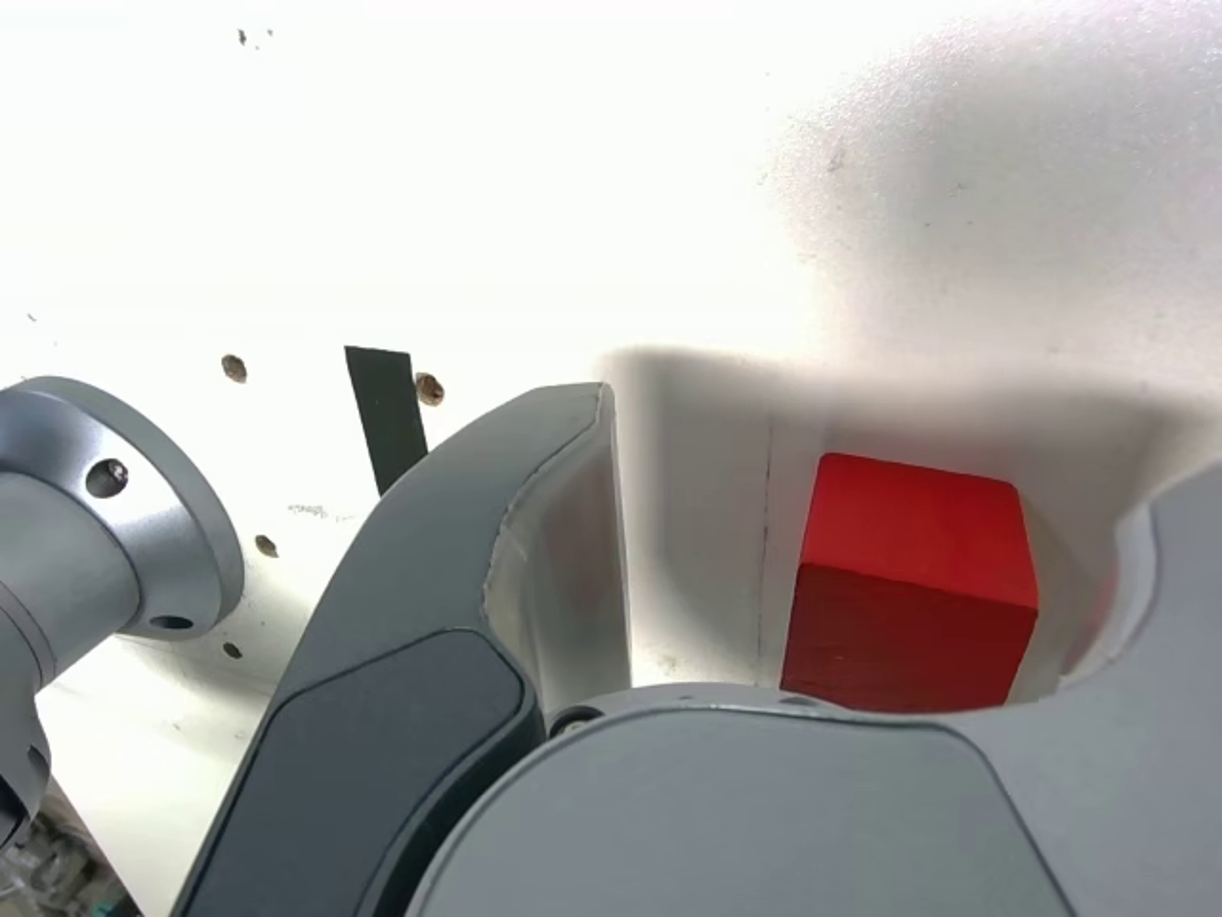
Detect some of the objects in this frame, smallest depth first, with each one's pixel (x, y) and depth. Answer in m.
1. red cube: [917, 587]; 0.125 m
2. black tape strip: [382, 383]; 0.196 m

